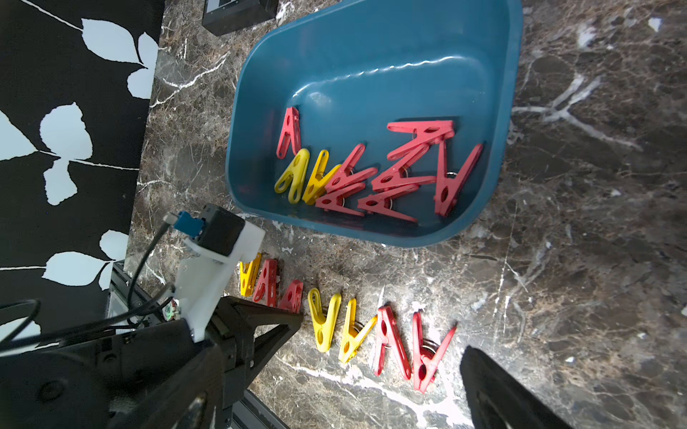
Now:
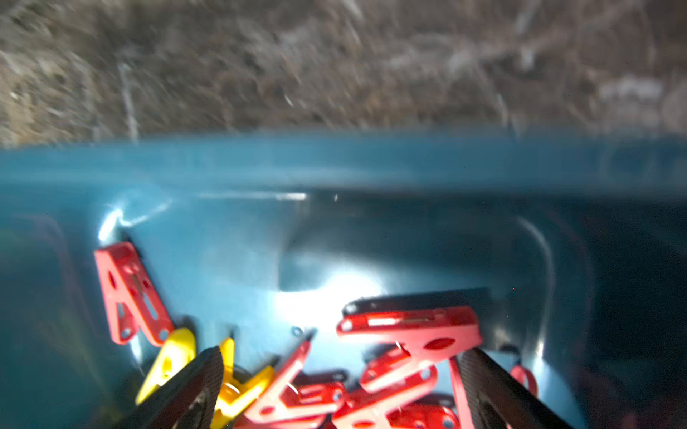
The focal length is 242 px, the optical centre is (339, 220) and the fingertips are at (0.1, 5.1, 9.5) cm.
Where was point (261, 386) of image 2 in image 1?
[335, 170]
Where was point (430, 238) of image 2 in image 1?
[435, 83]
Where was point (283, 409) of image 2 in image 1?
[344, 177]
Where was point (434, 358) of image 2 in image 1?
[427, 137]
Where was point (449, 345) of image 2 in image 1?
[435, 130]
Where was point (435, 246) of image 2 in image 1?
[437, 87]
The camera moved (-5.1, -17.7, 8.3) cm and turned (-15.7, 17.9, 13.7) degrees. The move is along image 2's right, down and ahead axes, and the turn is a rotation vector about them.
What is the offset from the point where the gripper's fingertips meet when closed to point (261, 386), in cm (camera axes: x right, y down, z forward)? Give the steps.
In image 1: (335, 170)
Lens distortion: small
Without the rotation = (335, 170) rotated by (15.7, -17.9, -13.7) degrees = (229, 101)
Shift in y = 101 − 386 = -285 px
Pixels from centre = 101 − 220 = -119 px
Depth = (focal length × move down − pixels from centre × move ahead) / shift = (242 × (-17.7) − (-119) × 8.3) / (-285) = (-4283.4 − (-987.7)) / (-285) = -3295.7 / (-285) = 11.6 cm
Right of the camera ≈ -3.7 cm
Down from the camera ≈ 7.5 cm
From the fingertips = (right, down, depth) − fingertips = (-3.7, 7.5, 11.6) − (0.1, 5.1, 9.5) = (-3.8, 2.4, 2.1) cm
Between the fingers? no
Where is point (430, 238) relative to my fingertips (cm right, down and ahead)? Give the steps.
In image 1: (435, 83)
Lens distortion: small, but non-square pixels can throw off triangulation
Depth ≈ 9.4 cm
Right of the camera = (x − centre x) × depth / focal length = (430 − 339) × 9.4 / 242 = 3.5 cm
Down from the camera = (y − centre y) × depth / focal length = (238 − 220) × 9.4 / 242 = 0.7 cm
From the fingertips = (right, down, depth) − fingertips = (3.5, 0.7, 9.4) − (0.1, 5.1, 9.5) = (3.4, -4.4, -0.1) cm
Between the fingers? no
